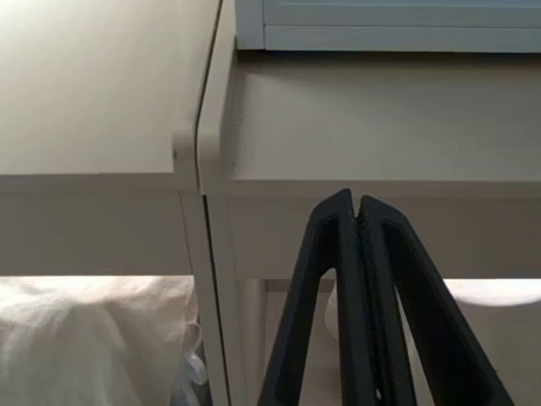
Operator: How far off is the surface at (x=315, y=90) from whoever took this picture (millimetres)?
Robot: The camera is separated from the surface at (x=315, y=90) by 518 mm.
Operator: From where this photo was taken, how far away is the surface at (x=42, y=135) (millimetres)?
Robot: The range from the camera to the surface at (x=42, y=135) is 478 mm.
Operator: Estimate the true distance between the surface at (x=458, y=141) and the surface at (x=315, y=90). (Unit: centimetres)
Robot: The 3D distance between the surface at (x=458, y=141) and the surface at (x=315, y=90) comes to 11.7 cm.
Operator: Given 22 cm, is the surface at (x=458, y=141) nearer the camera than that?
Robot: Nope
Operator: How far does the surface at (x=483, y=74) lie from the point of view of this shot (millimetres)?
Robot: The surface at (x=483, y=74) appears at a camera distance of 532 mm.
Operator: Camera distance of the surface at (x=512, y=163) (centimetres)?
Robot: The depth of the surface at (x=512, y=163) is 44.8 cm.
